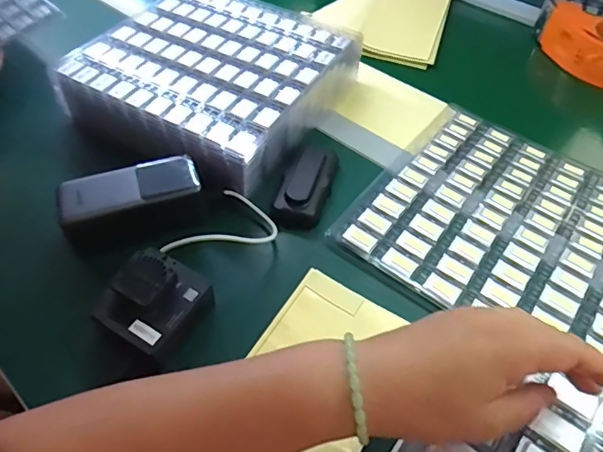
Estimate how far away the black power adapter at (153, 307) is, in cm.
41.4
